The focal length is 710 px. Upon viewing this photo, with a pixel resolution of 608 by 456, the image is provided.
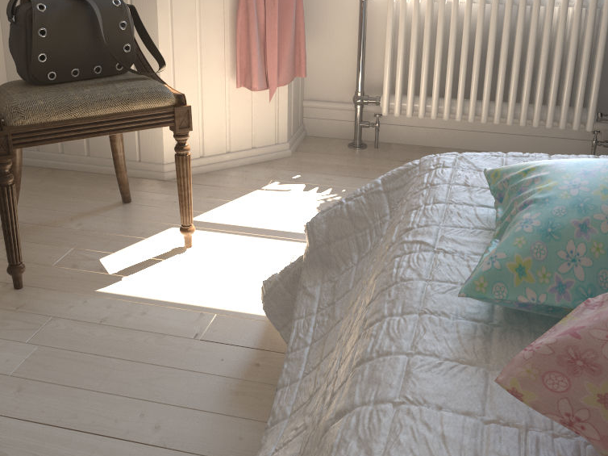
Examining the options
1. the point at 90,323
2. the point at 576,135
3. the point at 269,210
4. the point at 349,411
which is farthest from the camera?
the point at 576,135

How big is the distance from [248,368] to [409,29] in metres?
1.72

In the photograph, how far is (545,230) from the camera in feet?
2.63

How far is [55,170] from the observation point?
2613mm

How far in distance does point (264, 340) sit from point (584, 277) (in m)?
0.99

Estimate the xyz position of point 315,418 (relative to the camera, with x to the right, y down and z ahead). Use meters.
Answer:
(0.01, 0.22, 0.86)

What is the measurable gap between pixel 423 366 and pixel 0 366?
44.6 inches

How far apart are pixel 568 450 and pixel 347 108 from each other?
95.3 inches

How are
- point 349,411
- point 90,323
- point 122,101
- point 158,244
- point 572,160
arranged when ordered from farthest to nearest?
point 158,244
point 122,101
point 90,323
point 572,160
point 349,411

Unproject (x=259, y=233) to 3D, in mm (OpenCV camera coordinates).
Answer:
(-135, 16, 2166)

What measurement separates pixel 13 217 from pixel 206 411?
2.38 ft

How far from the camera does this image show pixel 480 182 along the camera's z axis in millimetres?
1187

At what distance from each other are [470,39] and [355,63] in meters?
0.47

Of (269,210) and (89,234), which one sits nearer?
(89,234)

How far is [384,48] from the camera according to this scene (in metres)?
2.84

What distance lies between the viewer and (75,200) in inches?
93.1

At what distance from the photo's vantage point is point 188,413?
56.4 inches

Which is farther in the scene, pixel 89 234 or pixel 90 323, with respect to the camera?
pixel 89 234

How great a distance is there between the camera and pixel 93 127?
5.91 ft

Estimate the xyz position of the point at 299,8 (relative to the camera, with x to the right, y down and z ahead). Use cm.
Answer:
(-2, -82, 258)

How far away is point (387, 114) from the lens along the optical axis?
109 inches

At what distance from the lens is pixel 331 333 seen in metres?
1.15

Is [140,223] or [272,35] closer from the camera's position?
[140,223]
